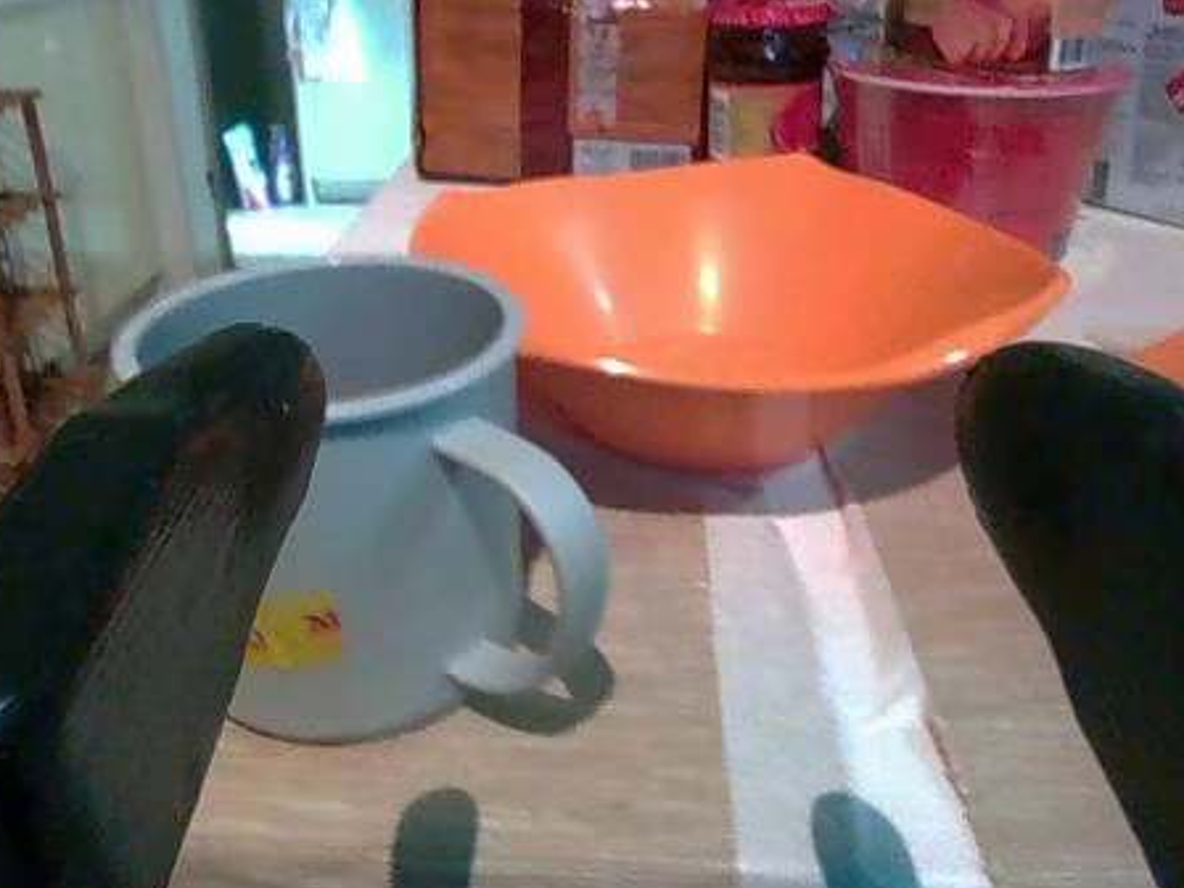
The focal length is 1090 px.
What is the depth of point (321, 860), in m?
0.20
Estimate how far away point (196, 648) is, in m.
0.07
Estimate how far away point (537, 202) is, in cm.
39.8
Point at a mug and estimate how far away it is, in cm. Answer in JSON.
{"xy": [355, 482], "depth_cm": 19.8}
